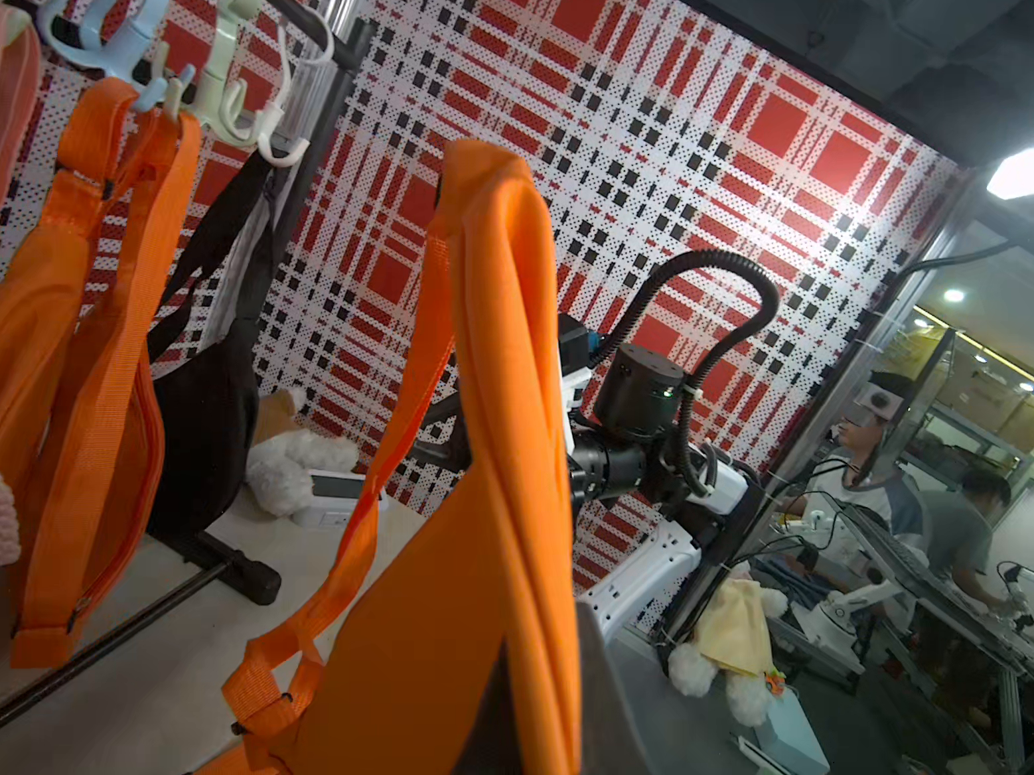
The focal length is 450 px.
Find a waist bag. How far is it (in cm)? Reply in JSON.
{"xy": [30, 369], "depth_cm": 29.5}
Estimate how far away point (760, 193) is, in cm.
72.6
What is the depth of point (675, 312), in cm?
77.4
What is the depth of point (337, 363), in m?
0.868
